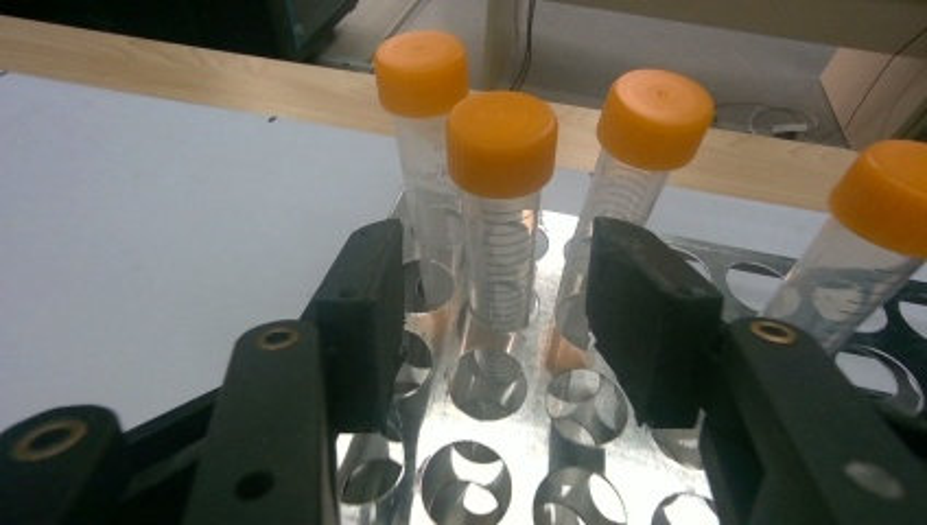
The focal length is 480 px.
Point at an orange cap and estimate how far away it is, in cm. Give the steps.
Position in the image: (659, 110)
Endpoints: (606, 97), (701, 141)
Apparent size = sqrt((701 - 606)**2 + (141 - 97)**2) = 105 px
Actual size ~ 2.0 cm
Distance from the camera = focal length * actual size / apparent size = 480 * 2.0 / 105 = 9.1 cm
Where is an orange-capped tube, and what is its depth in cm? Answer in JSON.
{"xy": [860, 259], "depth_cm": 8.7}
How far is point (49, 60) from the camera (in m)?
0.37
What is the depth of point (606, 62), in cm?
175.7
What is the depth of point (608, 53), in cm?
180.9
